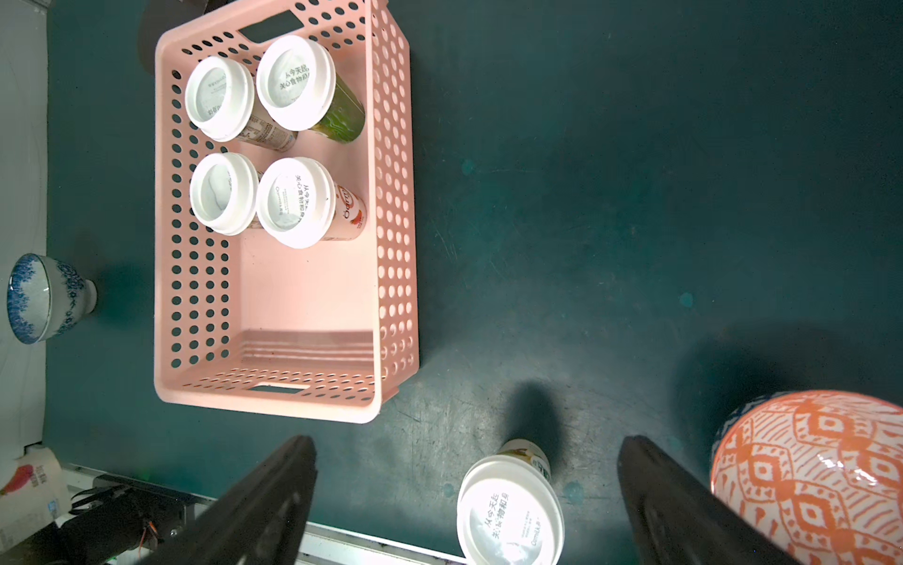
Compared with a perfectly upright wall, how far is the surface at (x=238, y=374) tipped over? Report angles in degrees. 7°.
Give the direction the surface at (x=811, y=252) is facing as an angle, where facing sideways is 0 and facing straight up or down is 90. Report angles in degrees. 90°.
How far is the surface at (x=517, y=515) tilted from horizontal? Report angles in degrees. 5°.
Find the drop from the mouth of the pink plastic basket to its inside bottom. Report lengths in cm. 9 cm.
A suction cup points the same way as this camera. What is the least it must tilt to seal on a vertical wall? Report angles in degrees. 70°.
